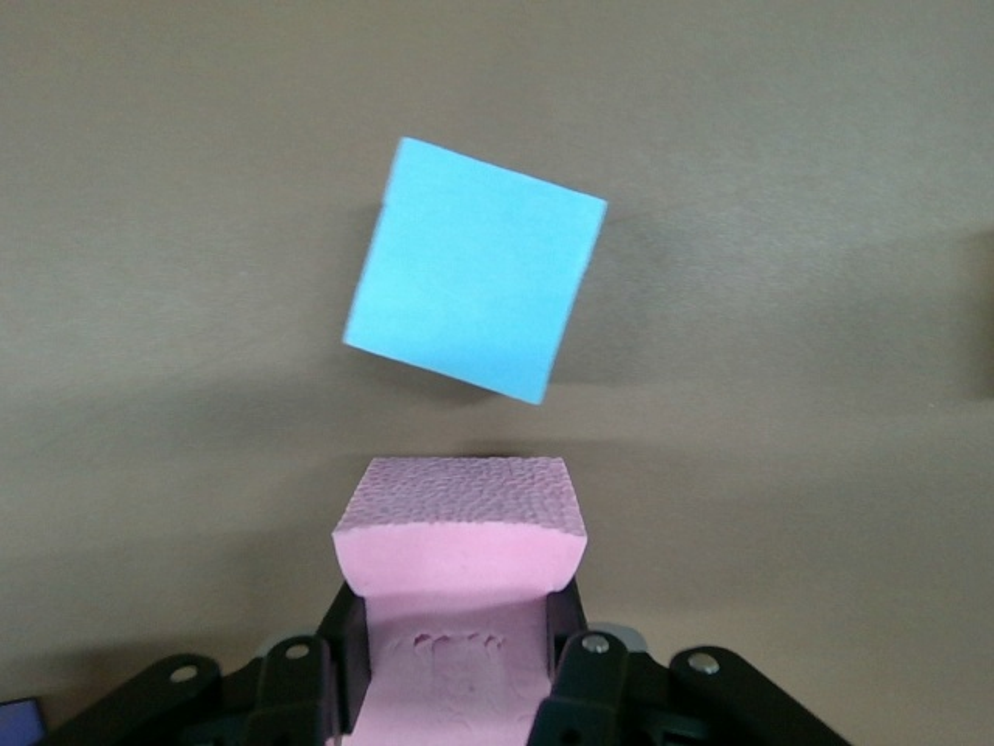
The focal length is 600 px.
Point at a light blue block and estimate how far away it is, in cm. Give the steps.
Pixel: (482, 249)
Endpoints: (439, 372), (504, 169)
Size in pixels = √((504 − 439)² + (372 − 169)²) = 213 px
Actual size ≈ 5.8 cm
Distance = focal length × actual size / size in pixels = 600 × 5.8 / 213 = 16.3 cm
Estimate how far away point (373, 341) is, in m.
0.169
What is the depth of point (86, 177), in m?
0.227
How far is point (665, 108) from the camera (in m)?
0.220
